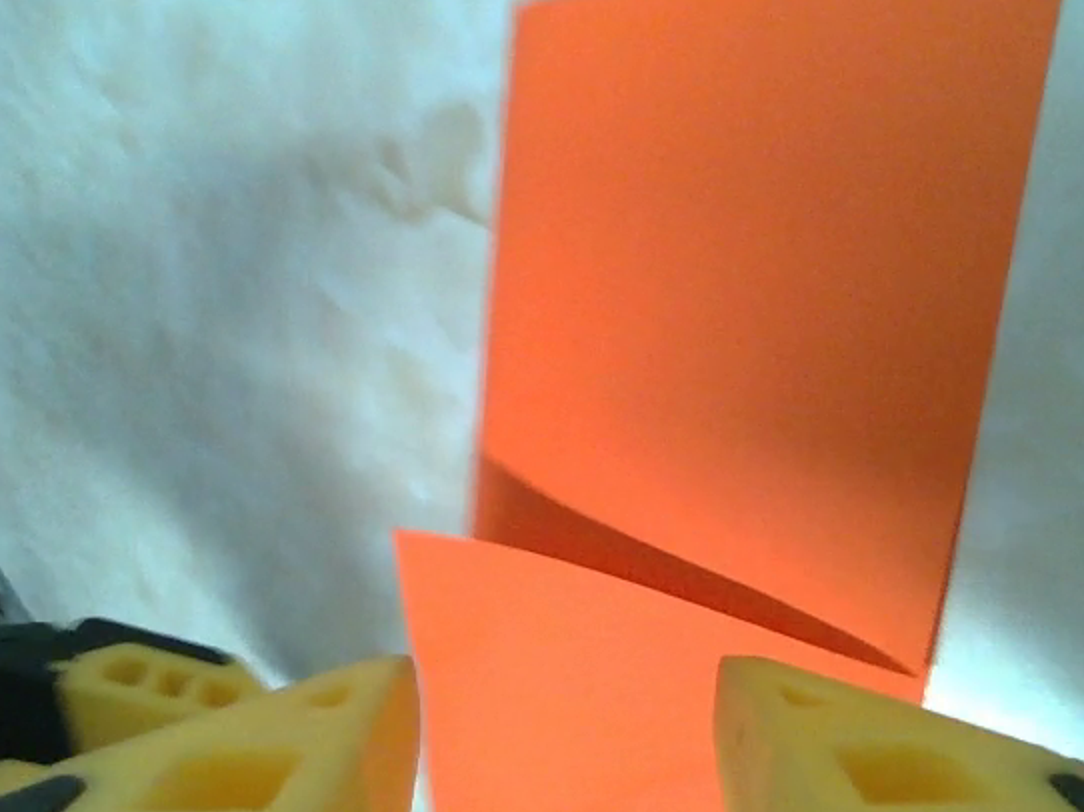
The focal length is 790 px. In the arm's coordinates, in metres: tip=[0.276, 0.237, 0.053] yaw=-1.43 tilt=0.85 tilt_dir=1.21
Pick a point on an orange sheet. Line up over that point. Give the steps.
Orange sheet: pixel (767, 175)
Spot straight below the gripper: (773, 601)
Gap right in the picture ~ -0.001 m
Gap up in the picture ~ 0.068 m
Picture right, in the arm's axes = (cos(yaw), sin(yaw)) = (cos(-1.43), sin(-1.43)) = (0.140, -0.990)
Picture up, in the arm's axes = (-sin(yaw), cos(yaw)) = (0.990, 0.140)
Move = gap right * picture right + gap up * picture up = -0.001 * (0.140, -0.990) + 0.068 * (0.990, 0.140) = (0.067, 0.011) m
Goal = tip + move = (0.276, 0.237) + (0.067, 0.011) = (0.343, 0.248) m
Distance to move = sqrt(0.067**2 + 0.011**2) = 0.068 m
Lined up before the move (within 0.02 m)? 0.068 >= 0.02, so no
